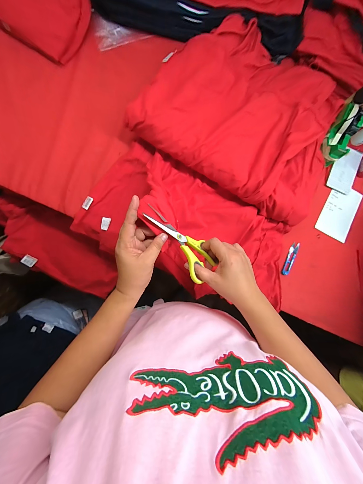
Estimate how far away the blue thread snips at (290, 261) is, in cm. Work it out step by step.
Edge pixels: (296, 243), (284, 275)
True span ≈ 10.6 cm
Span in pixels = √((296 - 284)² + (275 - 243)²) = 34 px
Focal length ≈ 200 px
Distance = focal length × true span / span in pixels = 200 × 10.6 / 34 = 62.4 cm
